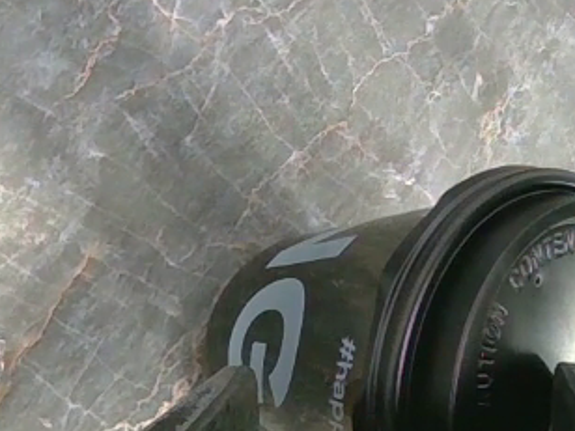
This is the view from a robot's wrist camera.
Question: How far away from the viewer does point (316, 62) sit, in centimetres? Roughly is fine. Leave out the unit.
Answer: 24

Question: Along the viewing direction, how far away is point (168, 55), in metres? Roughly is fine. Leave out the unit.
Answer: 0.21

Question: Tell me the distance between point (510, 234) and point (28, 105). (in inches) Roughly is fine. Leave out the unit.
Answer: 4

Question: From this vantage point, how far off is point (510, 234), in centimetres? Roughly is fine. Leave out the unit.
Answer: 13

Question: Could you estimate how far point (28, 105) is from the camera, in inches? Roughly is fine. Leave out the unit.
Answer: 8

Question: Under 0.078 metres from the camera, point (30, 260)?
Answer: No.

